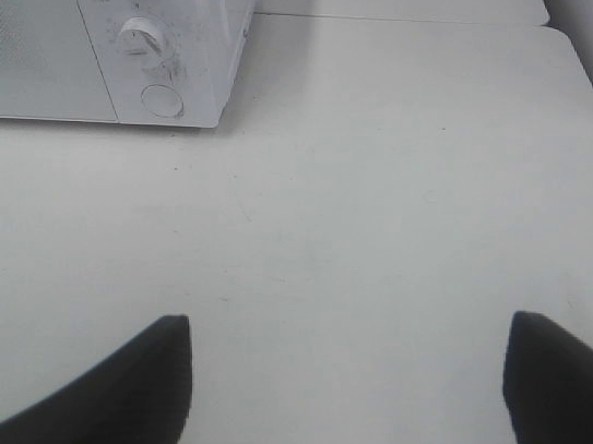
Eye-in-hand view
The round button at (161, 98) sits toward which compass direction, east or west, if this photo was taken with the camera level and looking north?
west
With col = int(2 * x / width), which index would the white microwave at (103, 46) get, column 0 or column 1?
column 0
